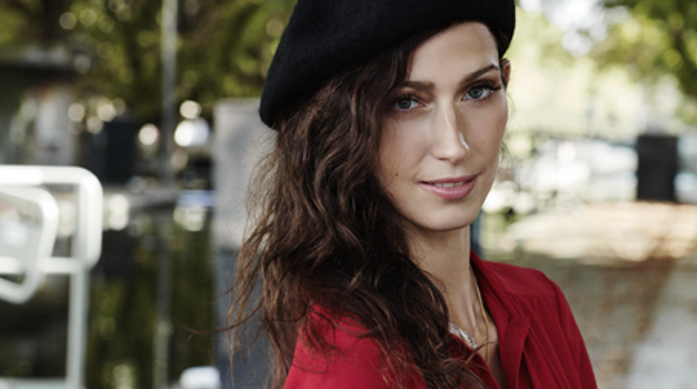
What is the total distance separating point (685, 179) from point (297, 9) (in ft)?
165

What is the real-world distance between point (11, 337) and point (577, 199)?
21.3 m

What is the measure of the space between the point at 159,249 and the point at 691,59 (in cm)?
1621

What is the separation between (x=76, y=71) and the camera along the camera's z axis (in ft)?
117

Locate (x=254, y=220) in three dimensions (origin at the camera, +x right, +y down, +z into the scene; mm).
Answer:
(-139, 39, 1923)

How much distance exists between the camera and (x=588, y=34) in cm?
2831

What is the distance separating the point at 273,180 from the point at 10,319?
1323 centimetres

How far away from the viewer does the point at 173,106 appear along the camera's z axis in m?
34.3

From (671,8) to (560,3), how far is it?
14.0ft

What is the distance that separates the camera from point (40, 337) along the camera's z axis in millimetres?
13162

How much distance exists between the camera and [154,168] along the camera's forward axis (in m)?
42.6

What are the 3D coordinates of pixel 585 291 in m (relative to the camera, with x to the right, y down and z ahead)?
(3.04, 1.24, 16.20)

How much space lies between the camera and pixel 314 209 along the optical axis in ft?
5.18

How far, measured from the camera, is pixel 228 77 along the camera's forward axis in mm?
39715

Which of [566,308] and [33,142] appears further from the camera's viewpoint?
[33,142]

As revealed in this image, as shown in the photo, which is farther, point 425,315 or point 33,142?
point 33,142

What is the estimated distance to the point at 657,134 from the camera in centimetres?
3480

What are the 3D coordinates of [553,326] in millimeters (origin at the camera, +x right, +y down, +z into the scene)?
(304, 196, 1873)

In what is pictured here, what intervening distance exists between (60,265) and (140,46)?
31797 millimetres

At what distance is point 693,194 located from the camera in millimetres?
39305

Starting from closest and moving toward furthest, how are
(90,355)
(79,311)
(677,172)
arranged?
(79,311)
(90,355)
(677,172)

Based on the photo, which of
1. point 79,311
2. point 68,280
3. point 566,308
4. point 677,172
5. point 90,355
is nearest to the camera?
point 566,308

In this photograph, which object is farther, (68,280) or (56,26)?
(56,26)
